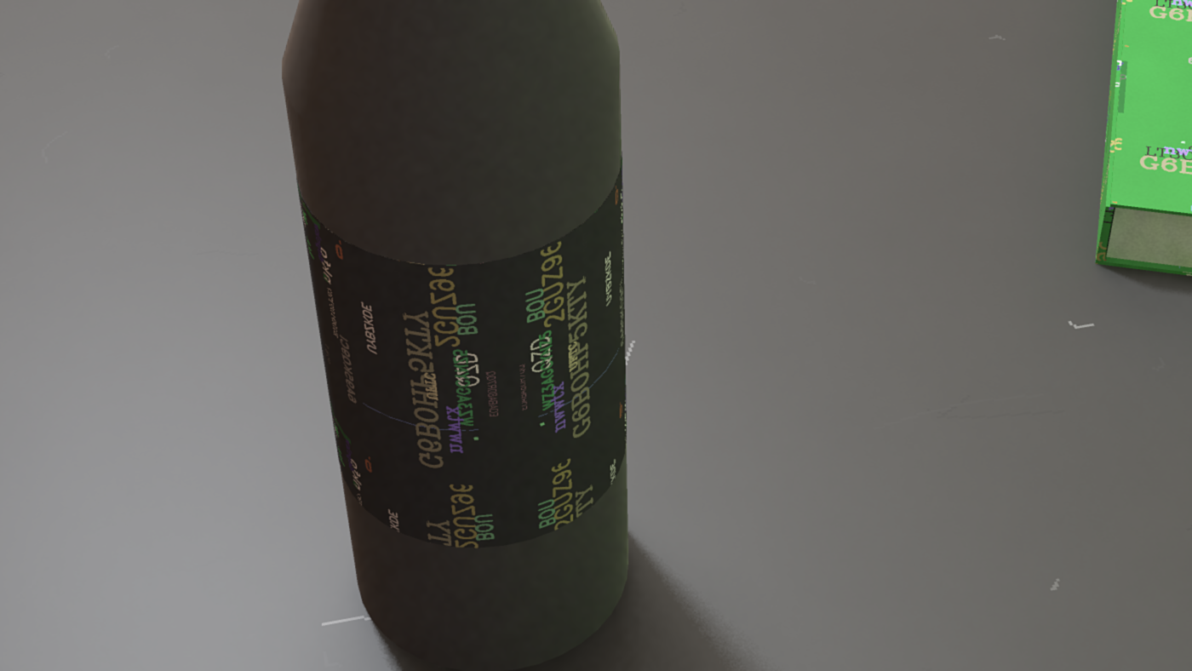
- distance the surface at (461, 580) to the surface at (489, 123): 0.115 m
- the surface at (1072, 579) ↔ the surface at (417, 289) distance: 0.173 m
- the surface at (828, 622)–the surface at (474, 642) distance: 0.077 m
